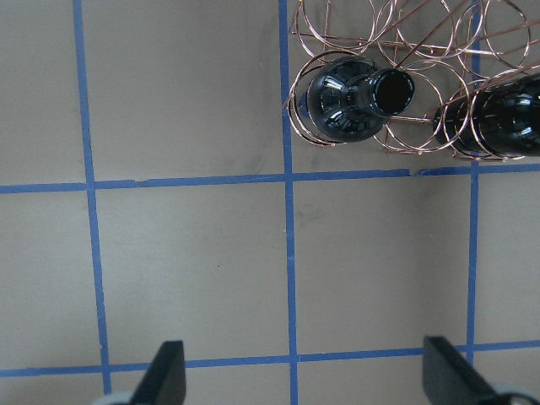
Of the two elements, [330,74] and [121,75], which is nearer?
[330,74]

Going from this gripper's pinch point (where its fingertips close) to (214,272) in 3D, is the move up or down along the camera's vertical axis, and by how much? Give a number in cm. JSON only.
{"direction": "down", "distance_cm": 3.3}

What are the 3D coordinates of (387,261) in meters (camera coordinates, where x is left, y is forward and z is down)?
(-0.151, 0.510, 0.076)

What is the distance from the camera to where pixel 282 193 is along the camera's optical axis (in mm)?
496

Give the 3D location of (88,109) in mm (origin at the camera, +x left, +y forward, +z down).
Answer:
(223, 476, -113)

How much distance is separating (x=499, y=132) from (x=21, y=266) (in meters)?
0.566

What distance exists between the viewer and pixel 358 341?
52.0 cm

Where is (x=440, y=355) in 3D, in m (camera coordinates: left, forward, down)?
(-0.056, 0.130, 0.051)

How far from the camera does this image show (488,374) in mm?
533

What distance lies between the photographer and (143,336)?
0.509 metres

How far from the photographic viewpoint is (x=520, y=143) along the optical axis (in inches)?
14.32

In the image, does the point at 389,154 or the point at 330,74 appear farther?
the point at 389,154

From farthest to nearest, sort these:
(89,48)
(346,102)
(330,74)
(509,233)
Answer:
(509,233)
(89,48)
(330,74)
(346,102)

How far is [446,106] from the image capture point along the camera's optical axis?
455 mm

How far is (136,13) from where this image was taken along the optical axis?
46.5 centimetres

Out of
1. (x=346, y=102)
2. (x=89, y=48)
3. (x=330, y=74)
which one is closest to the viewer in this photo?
(x=346, y=102)

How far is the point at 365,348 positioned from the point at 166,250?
0.291 metres

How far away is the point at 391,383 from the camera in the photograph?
52.9cm

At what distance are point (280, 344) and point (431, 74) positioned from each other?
15.53 inches

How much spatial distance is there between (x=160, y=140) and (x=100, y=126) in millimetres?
74

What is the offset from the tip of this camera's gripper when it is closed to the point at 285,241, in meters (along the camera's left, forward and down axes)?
(-0.006, 0.342, -0.007)

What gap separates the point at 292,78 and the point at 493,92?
0.720 ft

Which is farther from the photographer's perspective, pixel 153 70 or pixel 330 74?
pixel 153 70

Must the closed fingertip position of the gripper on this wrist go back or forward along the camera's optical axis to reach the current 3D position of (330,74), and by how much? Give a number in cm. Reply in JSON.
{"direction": "forward", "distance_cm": 17.4}

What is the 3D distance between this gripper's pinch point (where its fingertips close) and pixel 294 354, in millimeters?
387

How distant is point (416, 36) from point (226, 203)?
313 mm

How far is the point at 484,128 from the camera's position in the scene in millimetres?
392
